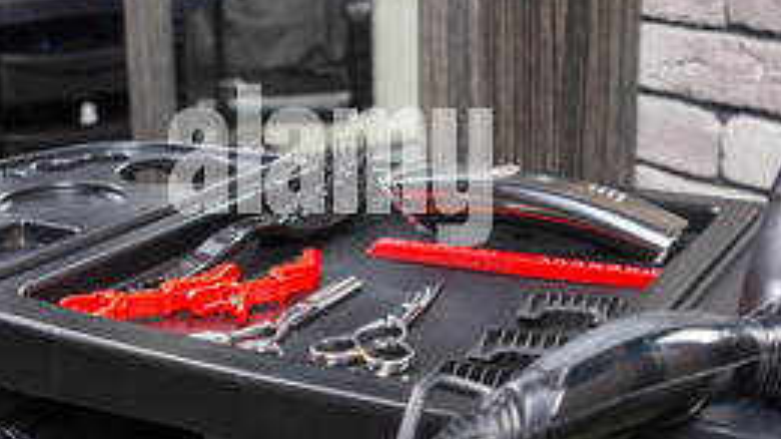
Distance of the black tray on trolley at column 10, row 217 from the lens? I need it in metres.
Somewhere near 1.280 metres.
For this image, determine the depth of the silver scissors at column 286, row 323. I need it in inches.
Maybe 43.7 inches.
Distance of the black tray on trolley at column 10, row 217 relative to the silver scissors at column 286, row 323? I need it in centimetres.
About 26.3 centimetres.
